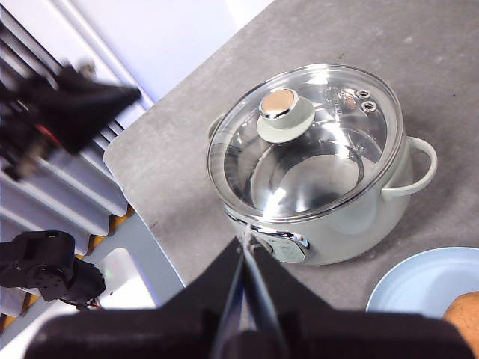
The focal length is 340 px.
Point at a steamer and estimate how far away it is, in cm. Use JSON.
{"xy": [352, 216], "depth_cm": 35.1}
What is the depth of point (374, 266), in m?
0.420
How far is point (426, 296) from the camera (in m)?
0.375
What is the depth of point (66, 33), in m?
1.412
